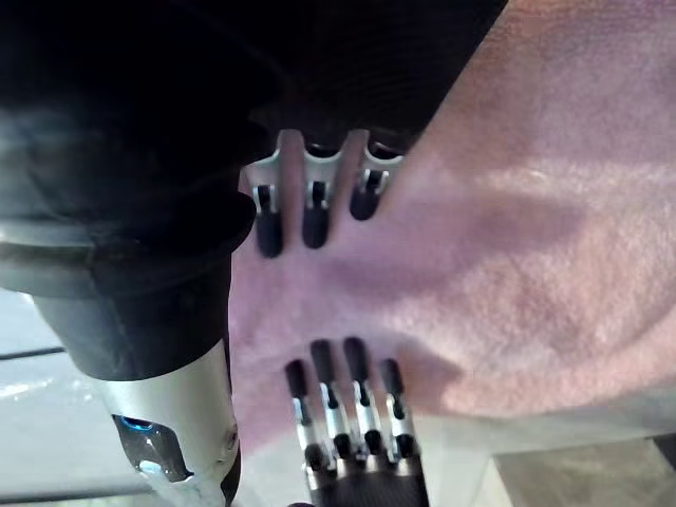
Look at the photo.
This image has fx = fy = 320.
point <336, 163>/point <483, 260> closer to camera ... Point <336, 163>
measured depth of point <313, 265> ... 16.2 cm
distance point <316, 176> to point <336, 163> ... 1.0 cm
